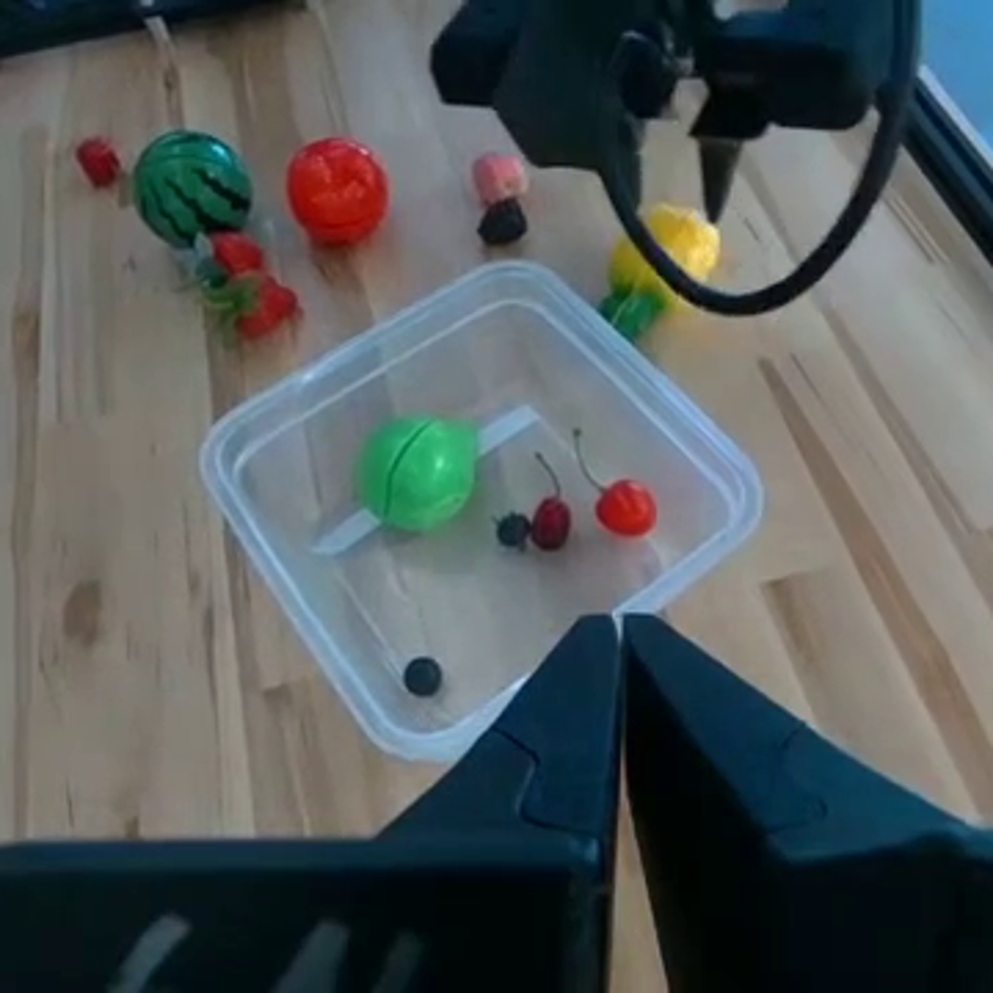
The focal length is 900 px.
Q1. so where's the small dark berry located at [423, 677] relative to the camera? x, y, z please, in mm, axes x right, y down, z forward.
A1. (-45, 72, 364)

Q2. Tell me the coordinates of the green ball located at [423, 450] in the camera's frame of reference, where the axes are x right, y down, z forward, in mm.
A2. (-46, -21, 375)

